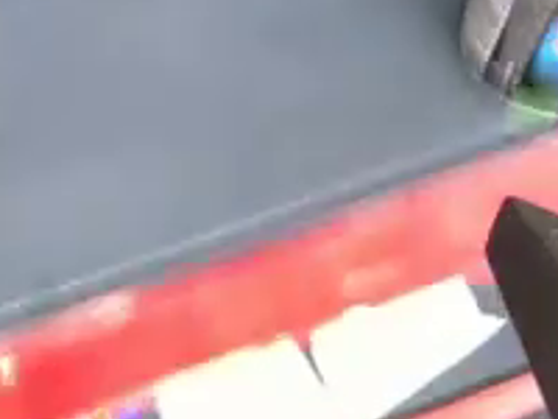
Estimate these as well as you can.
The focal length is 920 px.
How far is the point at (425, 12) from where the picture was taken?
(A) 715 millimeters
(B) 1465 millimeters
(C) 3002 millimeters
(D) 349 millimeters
(D)
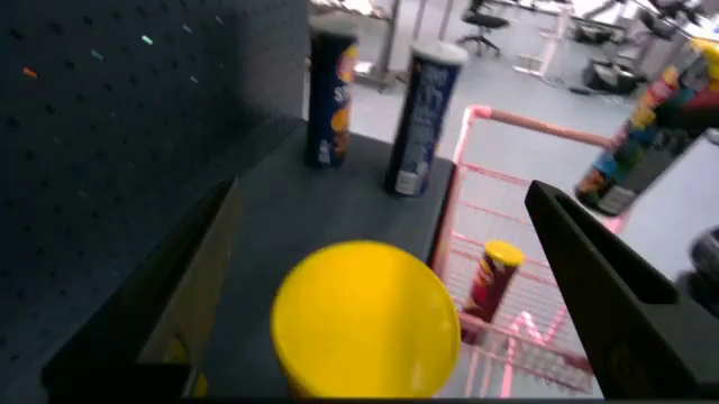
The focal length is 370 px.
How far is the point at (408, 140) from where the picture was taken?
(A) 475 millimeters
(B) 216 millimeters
(A)
